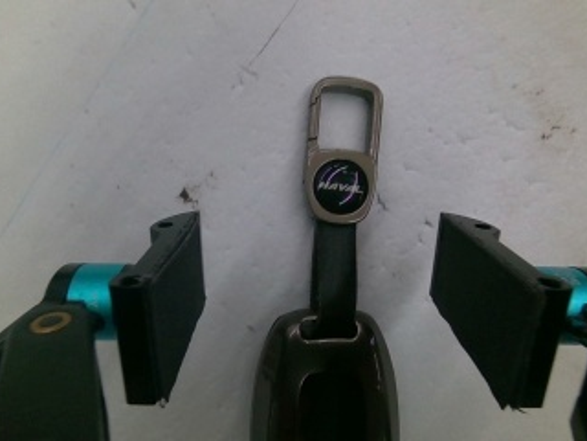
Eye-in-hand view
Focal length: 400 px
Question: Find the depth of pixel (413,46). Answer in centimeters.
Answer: Somewhere near 12.4 centimeters.

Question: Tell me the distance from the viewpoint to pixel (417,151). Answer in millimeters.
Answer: Pixel (417,151) sits about 125 millimeters away.

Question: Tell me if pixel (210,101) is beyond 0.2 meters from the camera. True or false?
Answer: False.

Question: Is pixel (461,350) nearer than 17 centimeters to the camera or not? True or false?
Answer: True.

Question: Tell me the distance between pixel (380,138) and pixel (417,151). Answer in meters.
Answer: About 0.012 meters, straight-line.

